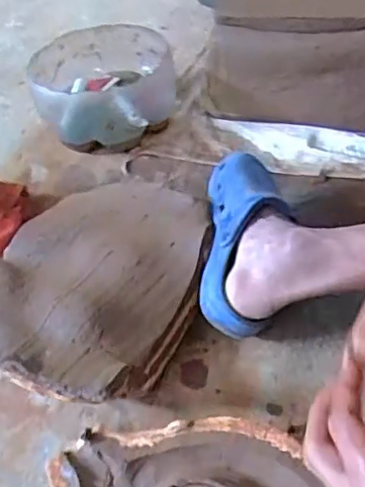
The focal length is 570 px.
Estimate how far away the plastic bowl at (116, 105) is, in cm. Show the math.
Opposite edges: (29, 86), (176, 86)
True span ≈ 25.6 cm
Span in pixels = 176 - 29 = 147 px
Depth = focal length * true span / span in pixels = 570 * 25.6 / 147 = 99.3 cm
